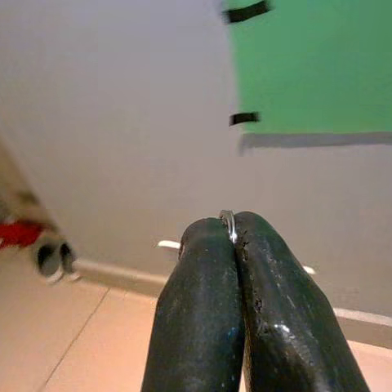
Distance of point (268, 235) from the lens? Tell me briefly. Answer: Depth: 0.074 metres.
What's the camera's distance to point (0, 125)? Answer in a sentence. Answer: That's 0.835 metres.
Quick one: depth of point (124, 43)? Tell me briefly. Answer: Depth: 0.525 metres.
